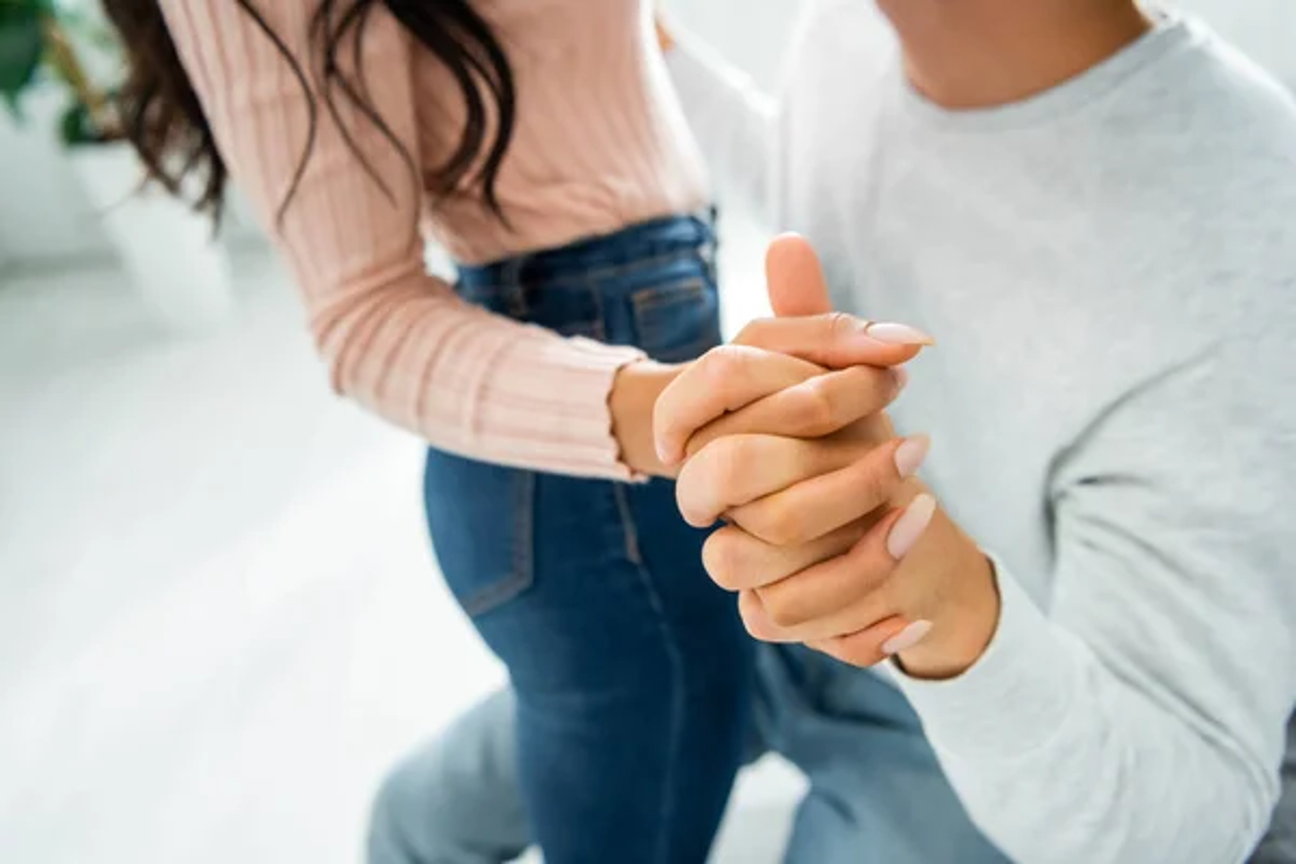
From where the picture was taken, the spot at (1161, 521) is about 37.1 in away.
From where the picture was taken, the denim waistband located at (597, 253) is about 43.1 in away.
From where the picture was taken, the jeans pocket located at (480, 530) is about 43.4 in away.
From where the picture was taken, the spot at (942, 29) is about 39.0 in away.
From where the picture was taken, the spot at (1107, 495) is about 38.4 in away.
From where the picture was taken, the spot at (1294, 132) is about 38.0 in away.
